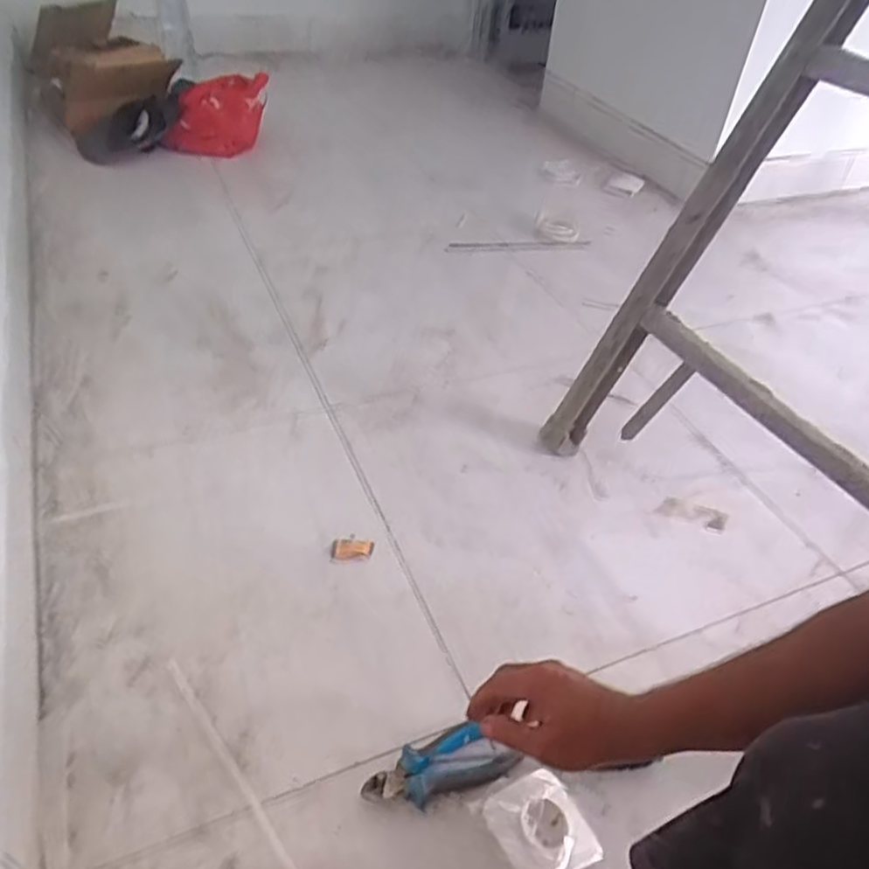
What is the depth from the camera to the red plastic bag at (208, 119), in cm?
173.3
